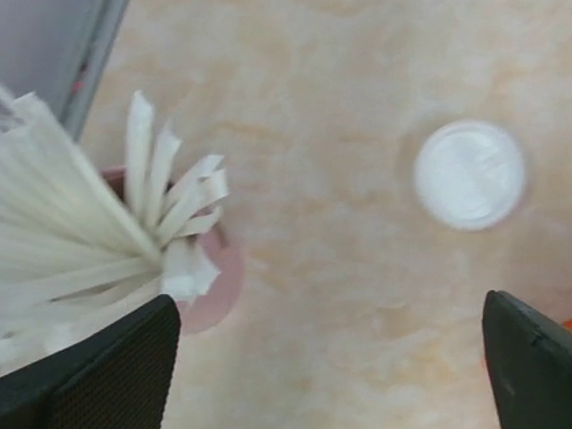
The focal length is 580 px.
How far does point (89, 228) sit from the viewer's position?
14.85 inches

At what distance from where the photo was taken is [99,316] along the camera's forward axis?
1.028 feet

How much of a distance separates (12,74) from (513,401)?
541 millimetres

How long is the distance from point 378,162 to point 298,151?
73 mm

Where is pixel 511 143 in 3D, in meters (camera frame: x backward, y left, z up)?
(-0.516, -0.206, 0.064)

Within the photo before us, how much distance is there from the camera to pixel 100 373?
101 mm

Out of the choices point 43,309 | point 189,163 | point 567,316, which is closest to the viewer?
point 43,309

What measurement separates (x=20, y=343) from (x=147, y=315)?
0.641 ft

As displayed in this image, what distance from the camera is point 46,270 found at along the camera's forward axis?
350mm

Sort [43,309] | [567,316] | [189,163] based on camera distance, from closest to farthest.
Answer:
[43,309]
[567,316]
[189,163]

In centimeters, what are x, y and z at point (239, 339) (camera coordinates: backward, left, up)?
(-50.6, 3.9, -10.8)

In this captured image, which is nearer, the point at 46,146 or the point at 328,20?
the point at 46,146

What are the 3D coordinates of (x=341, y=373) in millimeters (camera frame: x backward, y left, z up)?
(-491, -48, -135)

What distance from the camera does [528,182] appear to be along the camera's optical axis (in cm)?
51.1

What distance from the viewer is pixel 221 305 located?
1.595 ft

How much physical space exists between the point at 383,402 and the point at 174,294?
0.859ft

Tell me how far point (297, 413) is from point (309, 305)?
91 mm

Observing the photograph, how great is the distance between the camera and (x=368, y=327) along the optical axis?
49.7cm

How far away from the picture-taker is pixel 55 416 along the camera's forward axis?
8.6cm

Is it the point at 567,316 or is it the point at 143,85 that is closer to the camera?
the point at 567,316

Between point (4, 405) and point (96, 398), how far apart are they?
0.020 m

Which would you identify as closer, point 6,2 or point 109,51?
point 6,2

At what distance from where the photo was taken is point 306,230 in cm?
52.0
